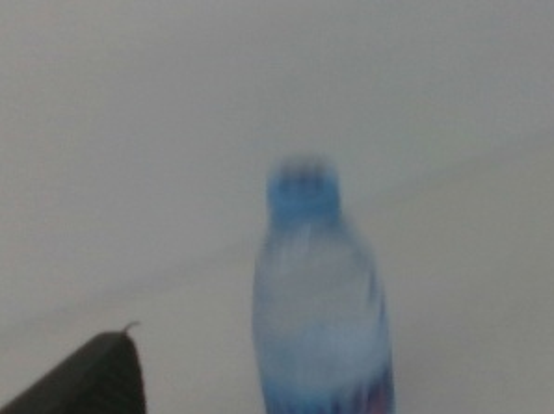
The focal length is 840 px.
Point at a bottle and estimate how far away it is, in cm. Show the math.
Pixel: (311, 405)
Edge pixels: (253, 321), (384, 305)
Size in the image = √((384 − 253)² + (321 − 305)²) = 132 px
True size ≈ 6.2 cm
Depth = focal length × true size ÷ size in the image = 840 × 6.2 ÷ 132 = 39.5 cm
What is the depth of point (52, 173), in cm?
52.0
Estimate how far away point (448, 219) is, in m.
0.661
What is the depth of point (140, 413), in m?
0.117
